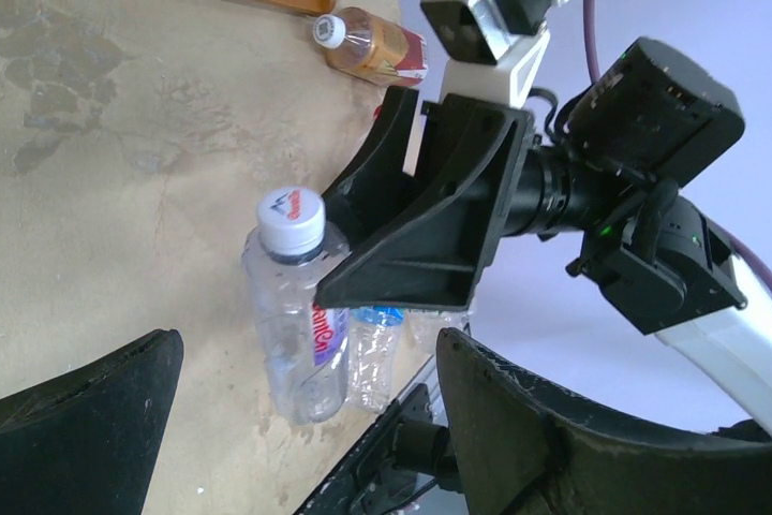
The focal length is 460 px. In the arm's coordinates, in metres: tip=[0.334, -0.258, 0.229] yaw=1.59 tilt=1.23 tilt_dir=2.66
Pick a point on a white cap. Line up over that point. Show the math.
White cap: at (291, 208)
Spot straight below the gripper: (28, 328)
Offset right in the picture: about 0.040 m
Offset up in the picture: about 0.056 m
Picture right, in the arm's axes = (cos(yaw), sin(yaw)) = (cos(1.59), sin(1.59)) = (-0.019, 1.000)
Picture up, in the arm's axes = (-sin(yaw), cos(yaw)) = (-1.000, -0.019)
Move = offset right * picture right + offset up * picture up = 0.040 * (-0.019, 1.000) + 0.056 * (-1.000, -0.019) = (-0.057, 0.039) m
Goal = tip + move = (0.334, -0.258) + (-0.057, 0.039) = (0.277, -0.219) m
Length of the move = sqrt((-0.057)^2 + 0.039^2) = 0.069 m
Lined up already (within 0.02 m)? 0.069 >= 0.02, so no
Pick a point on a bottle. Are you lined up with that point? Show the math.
Bottle: at (372, 48)
Spot straight below the gripper: (28, 328)
Offset right in the picture: about 0.285 m
Offset up in the picture: about 0.299 m
Picture right, in the arm's axes = (cos(yaw), sin(yaw)) = (cos(1.59), sin(1.59)) = (-0.019, 1.000)
Picture up, in the arm's axes = (-sin(yaw), cos(yaw)) = (-1.000, -0.019)
Move = offset right * picture right + offset up * picture up = 0.285 * (-0.019, 1.000) + 0.299 * (-1.000, -0.019) = (-0.304, 0.279) m
Goal = tip + move = (0.334, -0.258) + (-0.304, 0.279) = (0.030, 0.021) m
Length of the move = sqrt((-0.304)^2 + 0.279^2) = 0.413 m
Lined up (within 0.02 m)? 0.413 >= 0.02, so no
